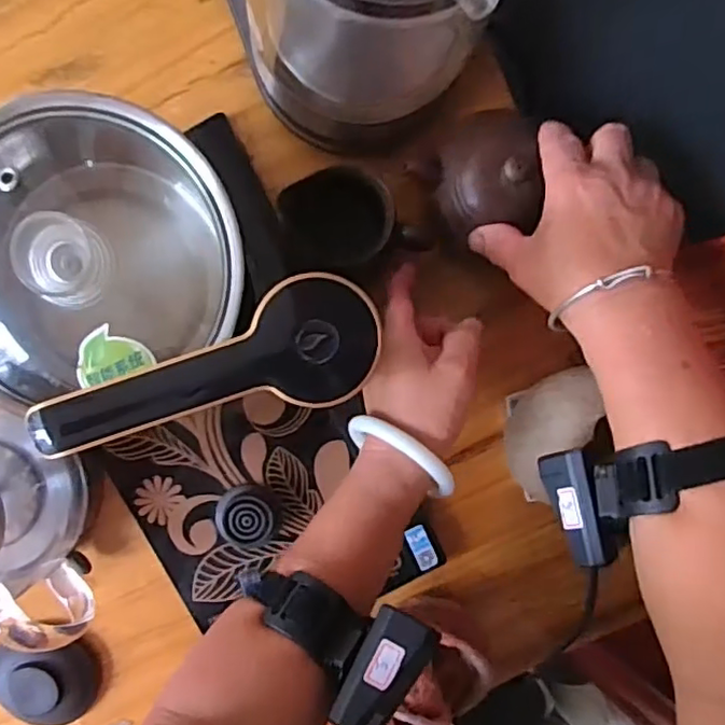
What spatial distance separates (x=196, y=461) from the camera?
44.2 centimetres

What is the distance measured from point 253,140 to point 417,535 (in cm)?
29.6

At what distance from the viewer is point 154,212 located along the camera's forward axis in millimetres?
414

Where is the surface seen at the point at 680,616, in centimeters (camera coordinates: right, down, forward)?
(14.2, 11.8, 29.1)

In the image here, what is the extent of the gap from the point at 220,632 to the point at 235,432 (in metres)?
0.17

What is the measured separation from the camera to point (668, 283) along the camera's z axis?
354 millimetres

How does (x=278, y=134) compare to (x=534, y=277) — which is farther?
(x=278, y=134)

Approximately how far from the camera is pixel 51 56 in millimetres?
446

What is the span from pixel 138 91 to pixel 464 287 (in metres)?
0.26

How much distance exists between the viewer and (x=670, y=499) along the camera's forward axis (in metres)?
0.32

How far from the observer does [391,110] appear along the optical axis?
0.41 m

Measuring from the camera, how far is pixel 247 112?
1.529ft

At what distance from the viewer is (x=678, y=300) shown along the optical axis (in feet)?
1.15

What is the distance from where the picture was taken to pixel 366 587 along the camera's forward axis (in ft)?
1.15

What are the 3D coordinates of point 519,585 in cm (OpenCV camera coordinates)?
(11.9, 17.6, 48.6)

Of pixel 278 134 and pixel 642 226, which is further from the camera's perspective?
pixel 278 134

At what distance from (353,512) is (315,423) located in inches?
4.65

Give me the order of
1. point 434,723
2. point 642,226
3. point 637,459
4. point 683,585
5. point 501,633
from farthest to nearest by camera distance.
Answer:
1. point 501,633
2. point 434,723
3. point 642,226
4. point 637,459
5. point 683,585

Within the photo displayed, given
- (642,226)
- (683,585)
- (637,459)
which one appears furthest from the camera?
(642,226)

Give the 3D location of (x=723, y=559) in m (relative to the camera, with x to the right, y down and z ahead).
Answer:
(0.155, 0.089, 0.286)

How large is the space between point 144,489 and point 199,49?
0.30 m

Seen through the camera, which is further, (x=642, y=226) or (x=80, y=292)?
(x=642, y=226)

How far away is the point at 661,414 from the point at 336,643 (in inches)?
7.72
